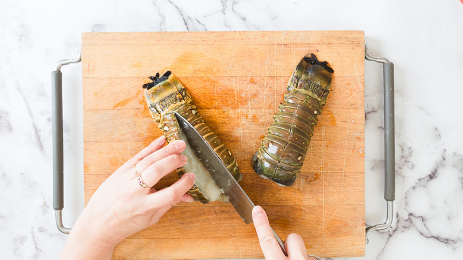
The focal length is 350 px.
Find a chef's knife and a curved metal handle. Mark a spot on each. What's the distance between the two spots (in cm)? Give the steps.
Chef's knife: at (220, 173), depth ≈ 47.6 cm
Curved metal handle: at (386, 139), depth ≈ 51.1 cm
Gap across the image ≈ 24.6 cm
Depth gap = 51.1 - 47.6 = 3.5 cm
Total distance = sqrt(gap across the image^2 + depth gap^2) = sqrt(24.6^2 + 3.5^2) = 24.8 cm
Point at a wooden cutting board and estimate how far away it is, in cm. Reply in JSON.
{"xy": [241, 126], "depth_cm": 50.5}
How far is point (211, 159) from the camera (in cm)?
47.4
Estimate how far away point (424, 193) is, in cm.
54.1
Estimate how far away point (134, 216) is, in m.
0.44
